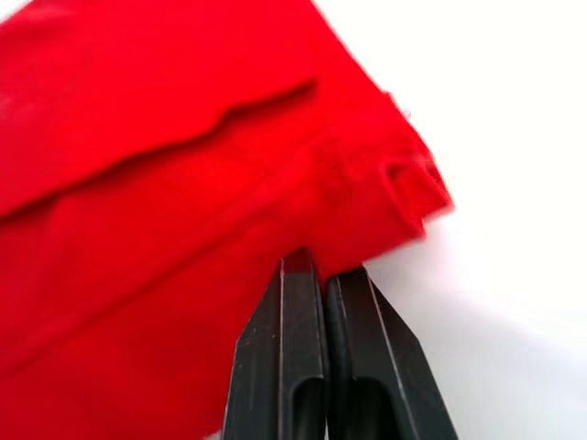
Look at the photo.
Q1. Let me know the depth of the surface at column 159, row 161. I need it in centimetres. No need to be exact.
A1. About 12 cm from the camera.

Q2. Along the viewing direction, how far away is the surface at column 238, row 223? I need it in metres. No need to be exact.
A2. The camera is 0.10 m from the surface at column 238, row 223.

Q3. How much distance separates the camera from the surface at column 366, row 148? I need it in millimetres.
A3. Roughly 88 mm.

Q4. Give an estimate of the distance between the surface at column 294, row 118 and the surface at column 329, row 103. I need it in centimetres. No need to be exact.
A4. Best guess: 1 cm.

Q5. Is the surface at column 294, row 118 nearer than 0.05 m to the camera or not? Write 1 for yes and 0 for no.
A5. 0

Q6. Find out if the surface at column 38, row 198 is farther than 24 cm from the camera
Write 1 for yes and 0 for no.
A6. 0

